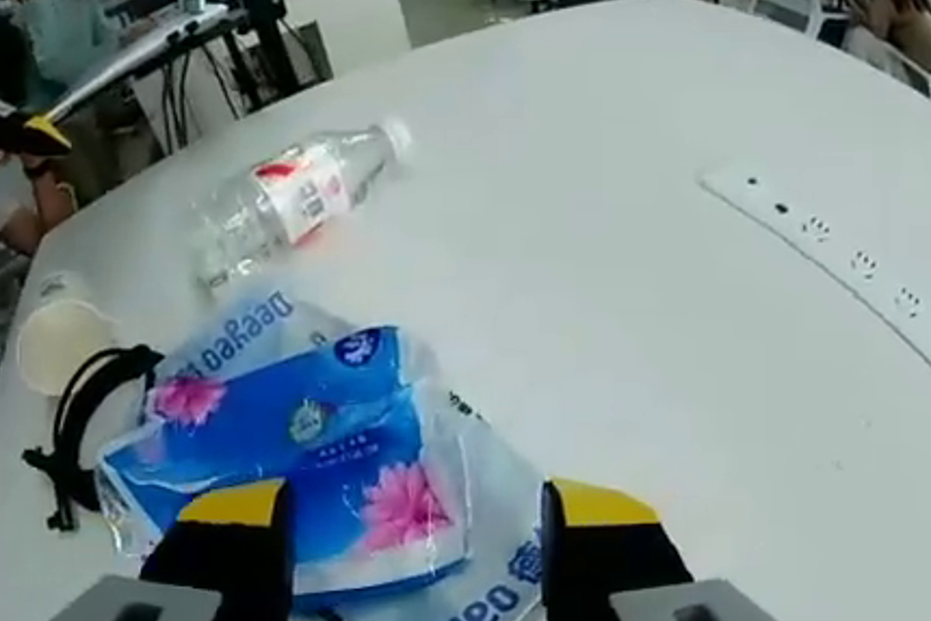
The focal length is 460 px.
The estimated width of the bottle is 5.4 centimeters.
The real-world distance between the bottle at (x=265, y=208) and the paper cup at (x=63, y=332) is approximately 15.7 centimeters.
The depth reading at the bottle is 27.1 centimeters.
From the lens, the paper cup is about 23.0 centimeters away.
